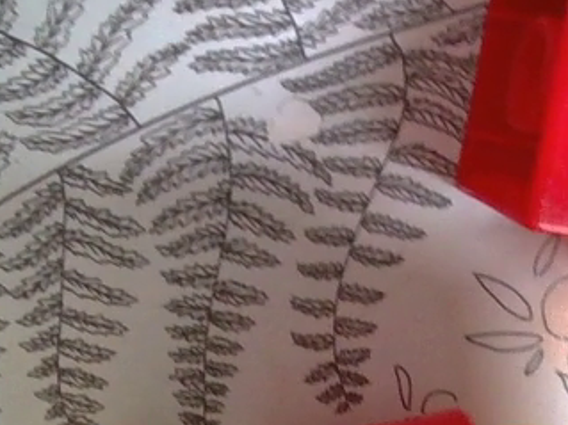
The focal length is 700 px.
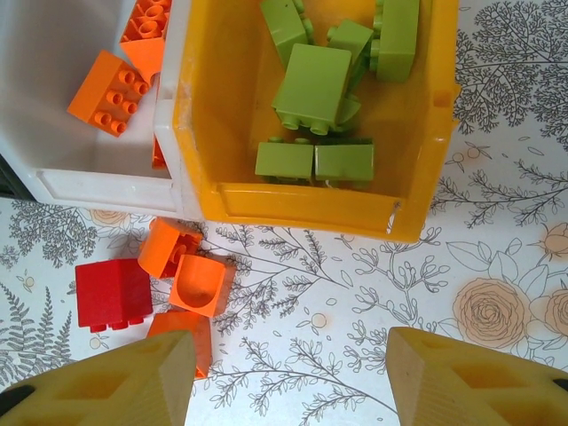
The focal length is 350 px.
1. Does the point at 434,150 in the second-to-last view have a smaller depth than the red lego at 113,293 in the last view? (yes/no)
Yes
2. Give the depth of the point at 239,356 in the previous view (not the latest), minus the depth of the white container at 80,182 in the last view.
-4.3 inches
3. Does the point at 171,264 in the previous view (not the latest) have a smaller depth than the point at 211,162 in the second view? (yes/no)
Yes
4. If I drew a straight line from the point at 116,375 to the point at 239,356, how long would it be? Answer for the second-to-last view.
0.7 inches
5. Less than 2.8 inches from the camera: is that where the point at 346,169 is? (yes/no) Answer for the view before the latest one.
No
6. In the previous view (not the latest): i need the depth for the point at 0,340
4.0 inches
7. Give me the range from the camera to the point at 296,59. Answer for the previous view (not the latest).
3.7 inches
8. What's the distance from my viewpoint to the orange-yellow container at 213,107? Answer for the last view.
7.0 inches
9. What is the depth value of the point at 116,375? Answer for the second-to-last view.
4.0 inches
